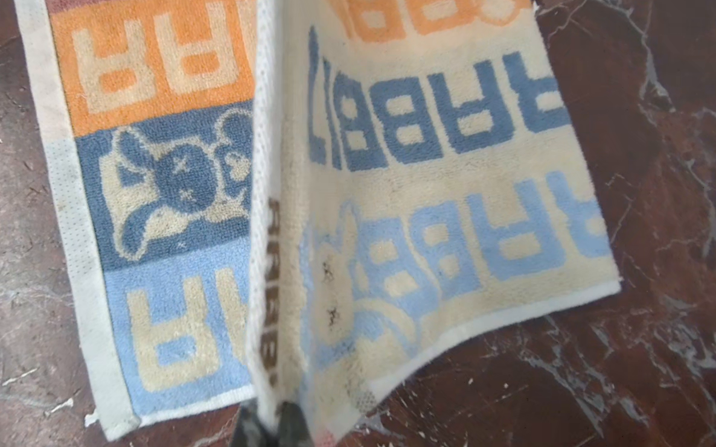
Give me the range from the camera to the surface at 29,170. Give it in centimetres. About 16.0 centimetres.
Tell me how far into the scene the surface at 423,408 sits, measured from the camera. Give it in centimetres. About 21.6 centimetres.
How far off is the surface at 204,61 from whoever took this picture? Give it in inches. About 7.5 inches.
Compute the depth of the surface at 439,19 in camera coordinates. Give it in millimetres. About 227 millimetres.
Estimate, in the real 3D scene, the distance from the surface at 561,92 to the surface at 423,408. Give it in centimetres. About 17.8 centimetres.
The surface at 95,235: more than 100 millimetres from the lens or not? Yes.
